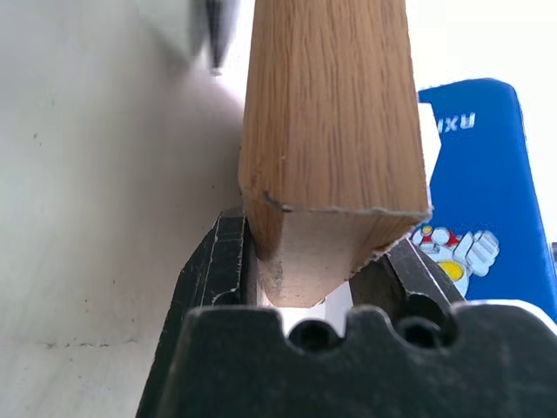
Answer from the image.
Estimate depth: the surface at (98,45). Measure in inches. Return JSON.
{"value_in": 5}
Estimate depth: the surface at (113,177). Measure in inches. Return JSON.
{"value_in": 5}
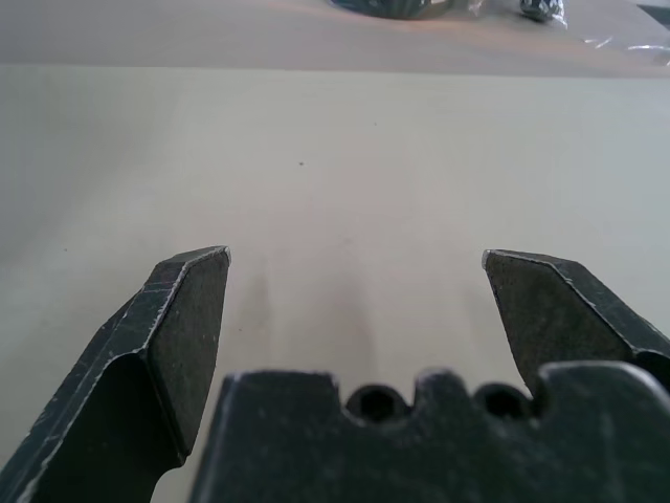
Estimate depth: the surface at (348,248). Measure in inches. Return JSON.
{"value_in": 6}
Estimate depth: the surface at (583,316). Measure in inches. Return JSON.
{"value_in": 3}
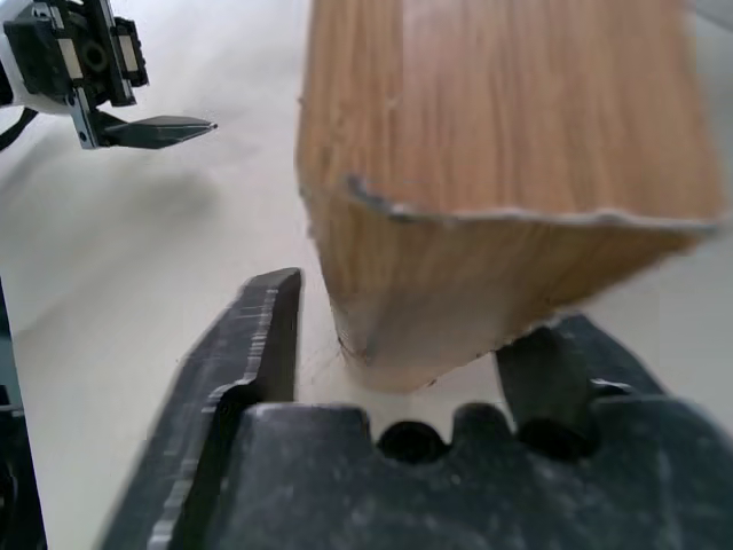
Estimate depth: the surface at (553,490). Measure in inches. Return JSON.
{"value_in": 2}
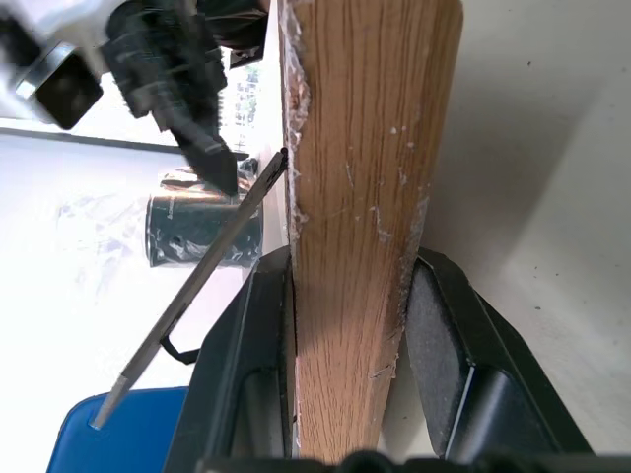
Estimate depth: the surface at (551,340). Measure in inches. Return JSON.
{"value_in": 3}
